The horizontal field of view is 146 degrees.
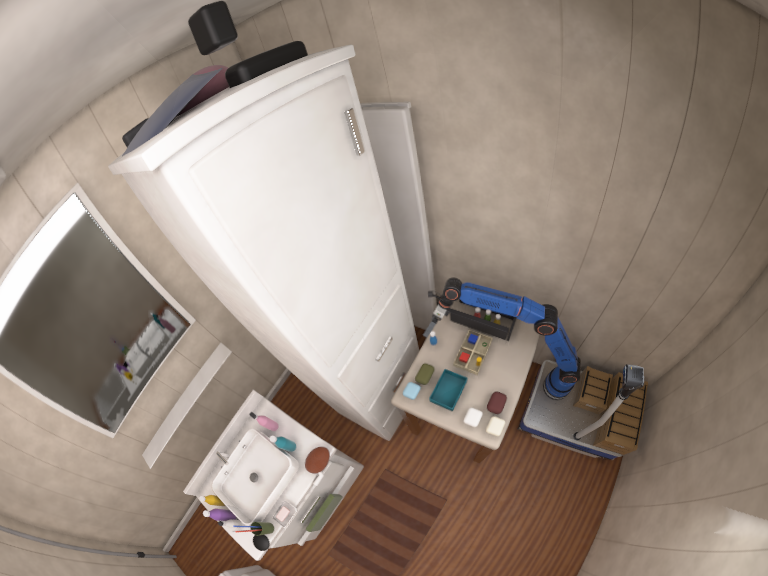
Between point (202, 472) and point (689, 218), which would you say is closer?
point (689, 218)

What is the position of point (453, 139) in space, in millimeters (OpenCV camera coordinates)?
(316, -674, 1228)

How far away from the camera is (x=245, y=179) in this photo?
1.843ft

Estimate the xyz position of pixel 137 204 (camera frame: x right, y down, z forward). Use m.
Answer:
(-1.317, -0.446, 1.184)

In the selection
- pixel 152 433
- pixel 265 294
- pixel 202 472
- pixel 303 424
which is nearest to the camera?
pixel 265 294

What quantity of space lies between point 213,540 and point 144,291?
222.3 cm

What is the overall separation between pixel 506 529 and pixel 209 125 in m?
2.522

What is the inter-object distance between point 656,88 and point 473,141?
0.826 metres

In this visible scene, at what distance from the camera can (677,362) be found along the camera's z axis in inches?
50.58

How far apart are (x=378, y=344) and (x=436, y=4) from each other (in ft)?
4.825

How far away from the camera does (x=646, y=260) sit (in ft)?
3.463

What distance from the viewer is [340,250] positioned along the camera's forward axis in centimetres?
92.5

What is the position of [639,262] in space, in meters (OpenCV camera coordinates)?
(1.244, -0.124, 1.090)

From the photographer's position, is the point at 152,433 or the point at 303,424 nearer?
the point at 152,433

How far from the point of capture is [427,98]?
3.689 feet

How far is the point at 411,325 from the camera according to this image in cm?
169.1

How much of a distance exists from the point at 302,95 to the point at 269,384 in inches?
98.25

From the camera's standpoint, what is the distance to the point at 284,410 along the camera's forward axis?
7.908ft

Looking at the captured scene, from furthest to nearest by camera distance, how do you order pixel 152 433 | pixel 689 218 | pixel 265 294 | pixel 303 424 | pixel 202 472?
pixel 303 424, pixel 152 433, pixel 202 472, pixel 689 218, pixel 265 294

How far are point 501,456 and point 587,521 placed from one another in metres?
0.900

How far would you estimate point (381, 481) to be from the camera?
189.0cm

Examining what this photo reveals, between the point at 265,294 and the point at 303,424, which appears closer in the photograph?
the point at 265,294

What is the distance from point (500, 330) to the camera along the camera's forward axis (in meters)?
1.495
